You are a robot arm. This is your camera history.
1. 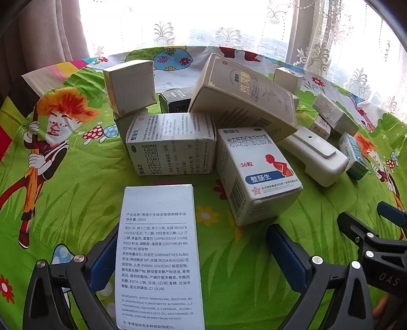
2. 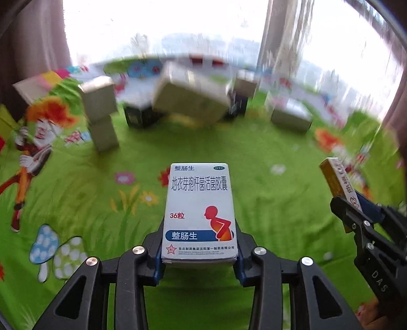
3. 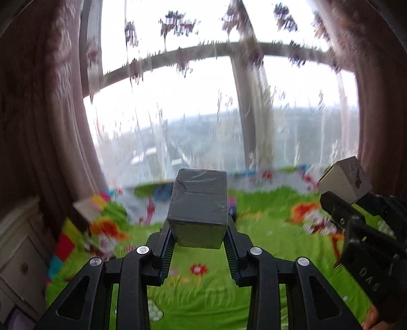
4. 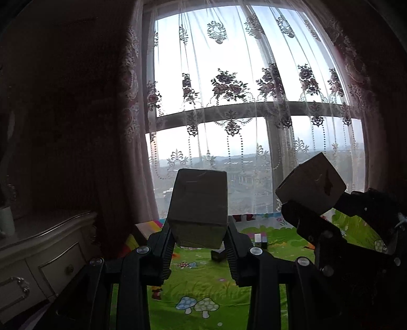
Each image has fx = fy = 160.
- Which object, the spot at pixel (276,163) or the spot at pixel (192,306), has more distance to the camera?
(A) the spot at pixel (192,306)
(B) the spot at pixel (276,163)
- (B)
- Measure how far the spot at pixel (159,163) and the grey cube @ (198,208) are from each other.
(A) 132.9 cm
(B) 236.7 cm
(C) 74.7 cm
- (C)
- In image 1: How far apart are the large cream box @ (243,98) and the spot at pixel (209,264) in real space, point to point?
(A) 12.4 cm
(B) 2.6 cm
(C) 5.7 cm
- (A)
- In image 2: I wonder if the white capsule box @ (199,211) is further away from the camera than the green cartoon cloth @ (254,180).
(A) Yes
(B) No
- (B)
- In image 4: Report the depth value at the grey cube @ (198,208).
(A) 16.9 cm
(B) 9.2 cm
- (B)
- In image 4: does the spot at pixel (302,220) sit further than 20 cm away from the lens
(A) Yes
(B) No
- (B)
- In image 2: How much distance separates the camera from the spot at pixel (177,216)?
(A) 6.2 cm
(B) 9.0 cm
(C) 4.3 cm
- (B)
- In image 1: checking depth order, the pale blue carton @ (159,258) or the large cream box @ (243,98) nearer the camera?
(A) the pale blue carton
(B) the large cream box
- (A)
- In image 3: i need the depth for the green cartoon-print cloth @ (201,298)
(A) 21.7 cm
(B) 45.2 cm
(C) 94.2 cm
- (A)
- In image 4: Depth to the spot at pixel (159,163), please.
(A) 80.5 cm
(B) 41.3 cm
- (A)
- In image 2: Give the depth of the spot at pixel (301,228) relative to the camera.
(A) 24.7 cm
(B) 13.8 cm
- (B)
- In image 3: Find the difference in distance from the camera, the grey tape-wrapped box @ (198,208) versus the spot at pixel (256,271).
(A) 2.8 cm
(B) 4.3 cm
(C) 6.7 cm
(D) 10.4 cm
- (A)
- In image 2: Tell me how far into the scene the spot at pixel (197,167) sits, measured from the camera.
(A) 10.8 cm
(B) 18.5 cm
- (A)
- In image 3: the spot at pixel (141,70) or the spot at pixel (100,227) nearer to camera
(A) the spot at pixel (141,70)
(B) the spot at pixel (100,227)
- (B)
